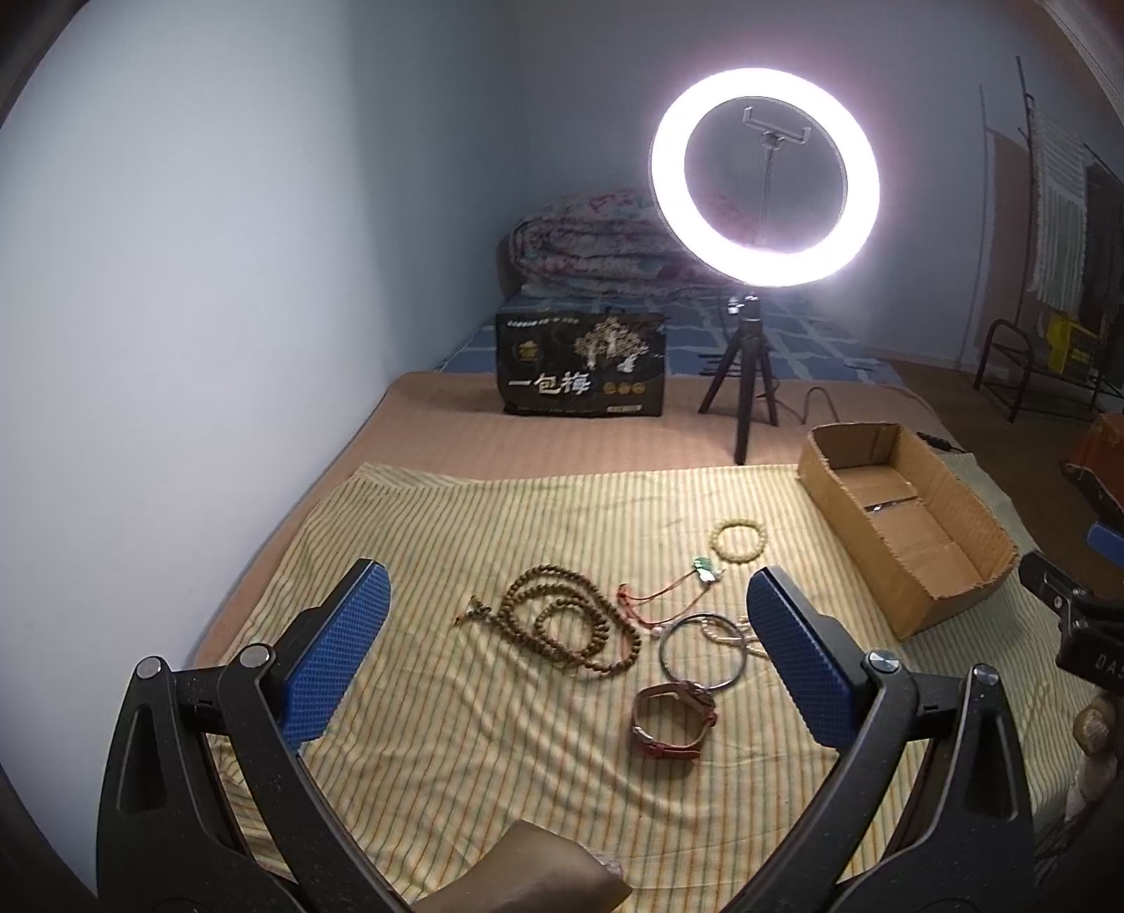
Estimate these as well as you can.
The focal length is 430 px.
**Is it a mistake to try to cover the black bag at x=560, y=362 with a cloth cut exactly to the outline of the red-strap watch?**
Yes

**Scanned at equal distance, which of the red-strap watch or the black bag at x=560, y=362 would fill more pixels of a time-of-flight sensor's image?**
The black bag

